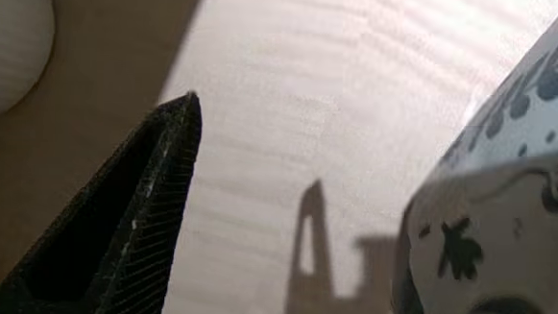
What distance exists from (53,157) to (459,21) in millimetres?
202

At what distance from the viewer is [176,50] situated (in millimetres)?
299

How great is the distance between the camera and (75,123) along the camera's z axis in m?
0.31

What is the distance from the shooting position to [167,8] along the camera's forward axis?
302 mm

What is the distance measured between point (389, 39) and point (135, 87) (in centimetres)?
12.2

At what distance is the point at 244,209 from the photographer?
0.29m

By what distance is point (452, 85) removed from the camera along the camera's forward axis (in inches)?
10.42

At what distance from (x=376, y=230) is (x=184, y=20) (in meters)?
0.13

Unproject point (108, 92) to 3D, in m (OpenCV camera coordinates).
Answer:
(-0.080, -0.031, 0.307)

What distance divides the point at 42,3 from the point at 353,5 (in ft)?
0.48

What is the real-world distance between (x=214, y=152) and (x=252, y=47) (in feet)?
0.17

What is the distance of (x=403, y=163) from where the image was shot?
0.880 ft

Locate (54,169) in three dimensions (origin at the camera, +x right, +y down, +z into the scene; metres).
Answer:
(-0.107, 0.006, 0.312)

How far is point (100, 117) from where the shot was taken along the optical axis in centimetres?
30.7

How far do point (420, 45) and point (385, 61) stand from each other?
0.055ft

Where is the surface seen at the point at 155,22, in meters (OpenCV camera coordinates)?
(-0.058, -0.064, 0.303)

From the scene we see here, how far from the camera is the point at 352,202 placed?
0.27m

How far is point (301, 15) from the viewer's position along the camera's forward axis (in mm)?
284
